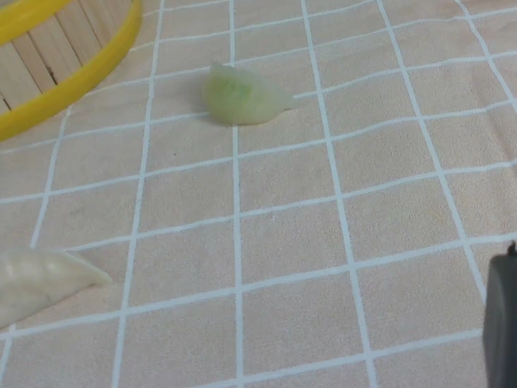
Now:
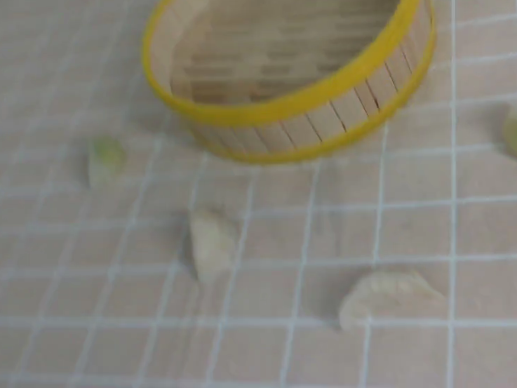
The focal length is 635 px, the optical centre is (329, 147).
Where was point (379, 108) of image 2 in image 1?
[57, 83]
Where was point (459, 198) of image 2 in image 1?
[149, 171]
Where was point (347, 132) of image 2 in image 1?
[12, 111]
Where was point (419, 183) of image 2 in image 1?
[101, 162]
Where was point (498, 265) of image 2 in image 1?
[188, 234]
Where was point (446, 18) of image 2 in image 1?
[154, 7]
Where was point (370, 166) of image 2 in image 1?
[43, 152]
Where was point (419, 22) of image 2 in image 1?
out of view
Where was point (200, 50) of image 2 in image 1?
out of view
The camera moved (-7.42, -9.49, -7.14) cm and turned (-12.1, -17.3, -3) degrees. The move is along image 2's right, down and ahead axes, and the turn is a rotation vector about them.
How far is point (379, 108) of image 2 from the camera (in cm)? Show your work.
Same point in image 1: (57, 83)
Lens distortion: small
Without the rotation = (57, 83) rotated by (12.1, 17.3, 3) degrees = (264, -57)
Disparity in y = -57 - 108 = -165 px
Pixels from centre = -57 - 147 = -204 px
Depth = (focal length * move down - pixels from centre * move ahead) / disparity = (635 * (-9.49) - (-204) * (-7.14)) / (-165) = (-6026.15 - 1456.56) / (-165) = -7482.71 / (-165) = 45.3 cm
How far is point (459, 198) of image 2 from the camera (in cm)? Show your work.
Same point in image 1: (149, 171)
Lens distortion: small
Without the rotation = (149, 171) rotated by (12.1, 17.3, 3) degrees = (347, 32)
Disparity in y = 32 - 198 = -166 px
Pixels from centre = 32 - 147 = -115 px
Depth = (focal length * move down - pixels from centre * move ahead) / disparity = (635 * (-9.49) - (-115) * (-7.14)) / (-166) = (-6026.15 - 821.1) / (-166) = -6847.25 / (-166) = 41.2 cm
